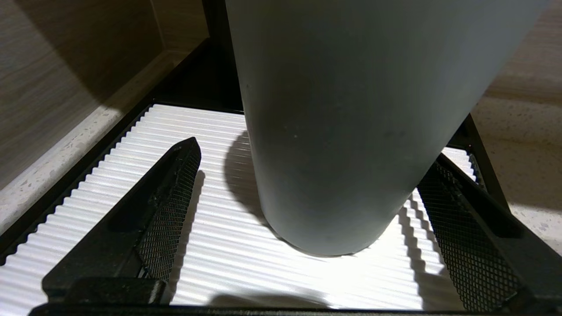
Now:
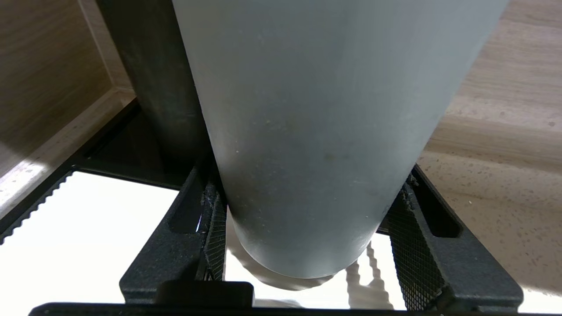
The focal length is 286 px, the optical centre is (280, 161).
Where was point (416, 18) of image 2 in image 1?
out of view
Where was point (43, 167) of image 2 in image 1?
[116, 113]
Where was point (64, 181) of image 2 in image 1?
[147, 110]
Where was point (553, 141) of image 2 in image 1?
out of view
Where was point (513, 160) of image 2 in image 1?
[554, 101]
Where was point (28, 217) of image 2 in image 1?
[124, 135]
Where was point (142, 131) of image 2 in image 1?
[205, 75]
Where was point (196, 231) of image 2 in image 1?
on the gripper
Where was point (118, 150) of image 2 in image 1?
[188, 88]
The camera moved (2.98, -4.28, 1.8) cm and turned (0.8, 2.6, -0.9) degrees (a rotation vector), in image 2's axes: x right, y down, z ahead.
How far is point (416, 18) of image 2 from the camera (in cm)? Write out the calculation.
In image 1: out of view, so can't triangulate
Estimated depth ≈ 4.4 cm
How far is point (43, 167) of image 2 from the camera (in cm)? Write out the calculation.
In image 1: (116, 113)
Lens distortion: small
Without the rotation = (116, 113) rotated by (-0.8, -2.6, 0.9) degrees = (99, 113)
Shift in x = 99 − 43 = 56 px
Pixels from centre = 99 − 280 = -181 px
Depth = (focal length × move right − pixels from centre × move ahead) / shift = (286 × 2.98 − (-181) × 1.8) / 56 = (852.28 − (-325.8)) / 56 = 1178.08 / 56 = 21.0 cm
